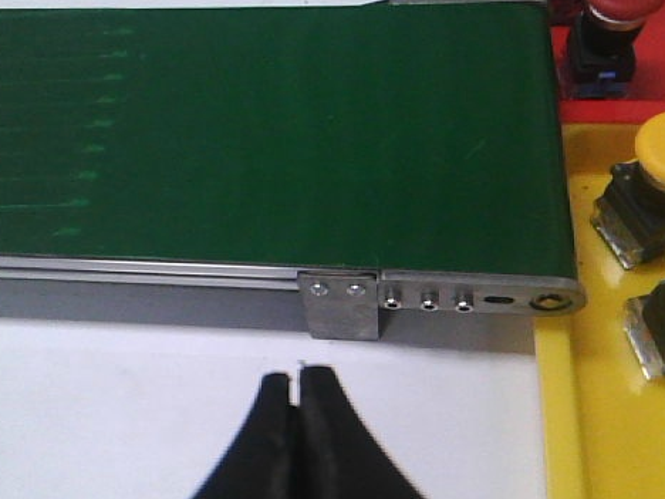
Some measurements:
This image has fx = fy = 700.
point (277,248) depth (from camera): 29.1 cm
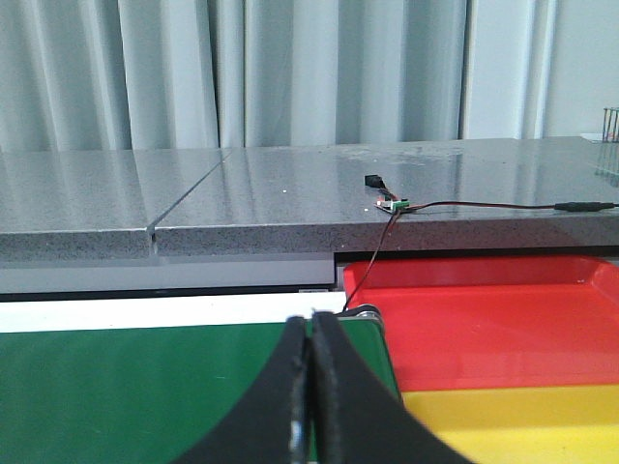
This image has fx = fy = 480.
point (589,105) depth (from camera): 115.3 cm
